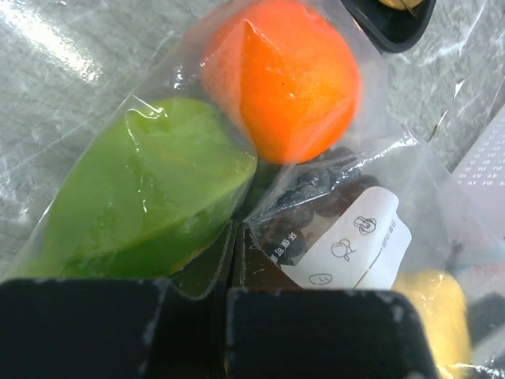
> After the green fruit at (147,197) and the orange at (281,71) trade places, the orange at (281,71) ends up on which side of where it started in the image, left or right?
Left.
> Measuring each object's horizontal distance from the right edge of the image, which is closer, the green fruit at (147,197) or the orange at (281,71)?
The orange.
